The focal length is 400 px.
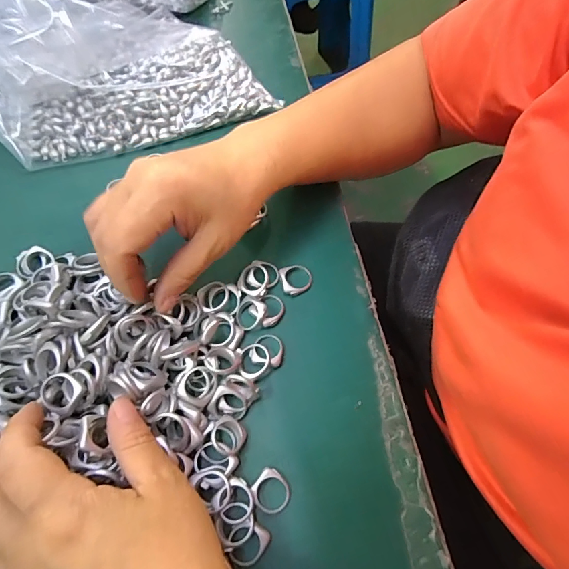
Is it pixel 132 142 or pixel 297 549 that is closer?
pixel 297 549

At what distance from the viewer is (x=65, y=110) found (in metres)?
0.350

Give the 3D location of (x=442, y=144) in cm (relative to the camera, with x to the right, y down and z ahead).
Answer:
(13.6, -12.1, 34.0)

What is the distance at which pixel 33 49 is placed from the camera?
0.308m

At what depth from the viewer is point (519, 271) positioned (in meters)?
0.214

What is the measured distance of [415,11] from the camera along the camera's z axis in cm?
150.7

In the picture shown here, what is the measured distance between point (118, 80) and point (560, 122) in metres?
0.340

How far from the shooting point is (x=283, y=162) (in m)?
0.253

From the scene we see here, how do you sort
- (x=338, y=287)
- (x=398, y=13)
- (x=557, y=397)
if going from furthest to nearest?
(x=398, y=13) → (x=338, y=287) → (x=557, y=397)

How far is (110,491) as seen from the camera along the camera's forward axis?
18.1 cm

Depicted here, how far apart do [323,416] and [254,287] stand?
98 millimetres

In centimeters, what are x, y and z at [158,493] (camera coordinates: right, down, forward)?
(-5.7, 9.5, 18.5)

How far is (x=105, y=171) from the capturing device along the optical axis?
338 mm

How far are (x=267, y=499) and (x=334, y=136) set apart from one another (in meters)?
0.229

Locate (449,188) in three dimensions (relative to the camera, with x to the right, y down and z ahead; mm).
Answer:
(156, -90, 373)

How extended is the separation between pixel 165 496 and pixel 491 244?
0.217 meters

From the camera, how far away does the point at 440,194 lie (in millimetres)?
374

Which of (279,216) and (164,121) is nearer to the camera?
(279,216)

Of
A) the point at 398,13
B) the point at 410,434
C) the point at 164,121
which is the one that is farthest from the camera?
the point at 398,13

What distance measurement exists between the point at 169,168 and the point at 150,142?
0.483 feet

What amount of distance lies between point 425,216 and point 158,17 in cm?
32.3

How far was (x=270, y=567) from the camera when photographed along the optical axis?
21.1 centimetres

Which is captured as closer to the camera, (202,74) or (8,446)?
(8,446)
